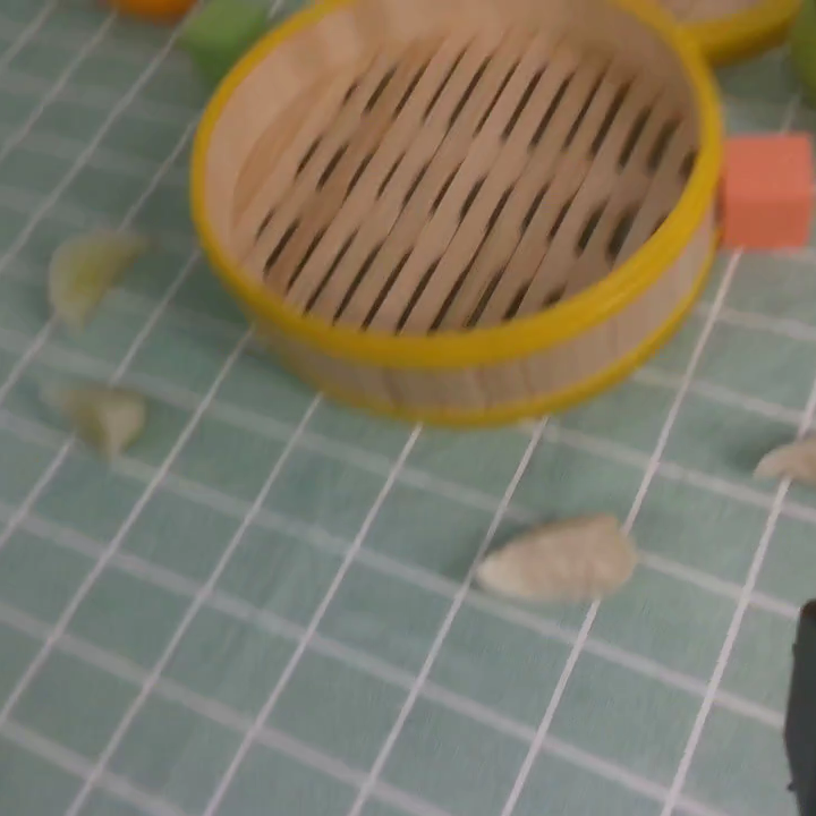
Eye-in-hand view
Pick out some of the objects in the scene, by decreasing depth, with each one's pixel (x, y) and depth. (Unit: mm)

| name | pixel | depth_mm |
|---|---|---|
| yellow wooden bowl | [464, 212] | 458 |
| orange object | [768, 183] | 422 |

